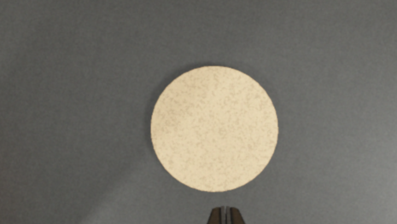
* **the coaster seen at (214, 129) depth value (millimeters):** 262
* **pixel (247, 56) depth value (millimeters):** 259
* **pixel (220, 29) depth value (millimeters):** 257
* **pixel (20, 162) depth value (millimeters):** 275
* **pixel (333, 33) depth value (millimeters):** 254
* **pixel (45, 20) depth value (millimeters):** 260
